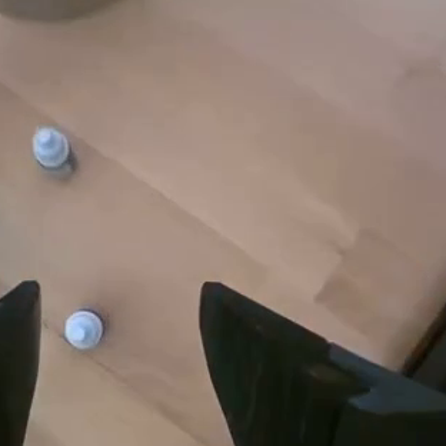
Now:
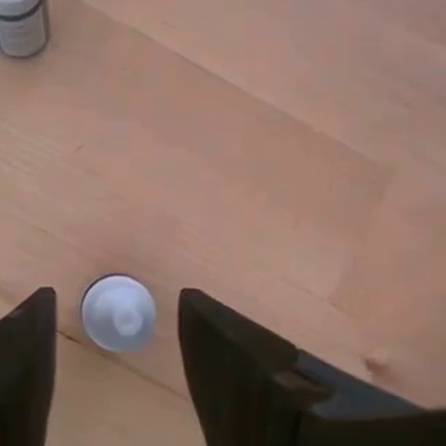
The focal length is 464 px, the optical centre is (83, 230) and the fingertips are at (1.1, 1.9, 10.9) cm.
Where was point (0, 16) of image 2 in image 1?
[45, 167]
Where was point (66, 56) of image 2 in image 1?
[83, 180]
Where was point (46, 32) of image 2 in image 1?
[71, 169]
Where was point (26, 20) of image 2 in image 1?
[58, 170]
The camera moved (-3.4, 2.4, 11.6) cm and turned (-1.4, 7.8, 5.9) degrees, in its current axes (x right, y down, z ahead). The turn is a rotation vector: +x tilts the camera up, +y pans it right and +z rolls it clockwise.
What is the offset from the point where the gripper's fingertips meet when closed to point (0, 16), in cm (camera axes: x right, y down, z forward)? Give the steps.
Same point in image 1: (45, 167)
Lens distortion: small
With the camera's turn undone = (45, 167) rotated by (1.4, -7.8, -5.9) degrees = (-27, 162)
Parallax in y = 162 - 16 = 146 px
Pixels from centre = 162 - 230 = -68 px
Depth = (focal length · move down - pixels from centre · move ahead) / parallax = (464 · 2.4 - (-68) · 11.6) / 146 = (1113.6 - (-788.8)) / 146 = 1902.4 / 146 = 13.0 cm
Right of the camera = (x - centre x) · depth / focal length = (0 - 83) · 13.0 / 464 = -2.3 cm
Down from the camera = (y - centre y) · depth / focal length = (16 - 230) · 13.0 / 464 = -6.0 cm
Offset = (right, down, depth) - fingertips = (-2.3, -6.0, 13.0) - (1.1, 1.9, 10.9) = (-3.4, -7.9, 2.1) cm
If I closed now, would that point be between the fingertips? no
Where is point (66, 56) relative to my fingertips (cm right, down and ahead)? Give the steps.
Same point in image 1: (83, 180)
Lens distortion: small
With the camera's turn undone = (83, 180) rotated by (1.4, -7.8, -5.9) degrees = (14, 171)
Parallax in y = 171 - 56 = 115 px
Pixels from centre = 171 - 230 = -59 px
Depth = (focal length · move down - pixels from centre · move ahead) / parallax = (464 · 2.4 - (-59) · 11.6) / 115 = (1113.6 - (-684.4)) / 115 = 1798 / 115 = 15.6 cm
Right of the camera = (x - centre x) · depth / focal length = (66 - 83) · 15.6 / 464 = -0.6 cm
Down from the camera = (y - centre y) · depth / focal length = (56 - 230) · 15.6 / 464 = -5.9 cm
Offset = (right, down, depth) - fingertips = (-0.6, -5.9, 15.6) - (1.1, 1.9, 10.9) = (-1.7, -7.8, 4.7) cm
If I closed now, would that point be between the fingertips? no
